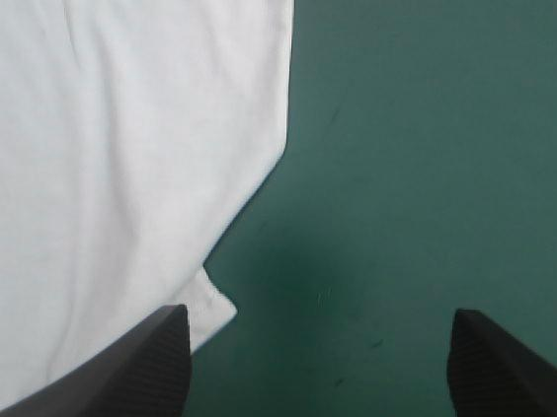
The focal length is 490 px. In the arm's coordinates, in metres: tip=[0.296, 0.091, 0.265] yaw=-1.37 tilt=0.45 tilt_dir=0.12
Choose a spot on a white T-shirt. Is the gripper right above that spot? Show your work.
White T-shirt: at (143, 107)
Where the gripper would land: (302, 290)
Error right in the picture: about -0.103 m
Error up in the picture: about 0.112 m
Picture right, in the arm's axes = (cos(yaw), sin(yaw)) = (cos(-1.37), sin(-1.37)) = (0.199, -0.980)
Picture up, in the arm's axes = (-sin(yaw), cos(yaw)) = (0.980, 0.199)
Move = error right * picture right + error up * picture up = -0.103 * (0.199, -0.980) + 0.112 * (0.980, 0.199) = (0.089, 0.123) m
Goal = tip + move = (0.296, 0.091) + (0.089, 0.123) = (0.385, 0.214) m
Length of the move = sqrt(0.089^2 + 0.123^2) = 0.152 m
Lined up (within 0.02 m)? 0.152 >= 0.02, so no
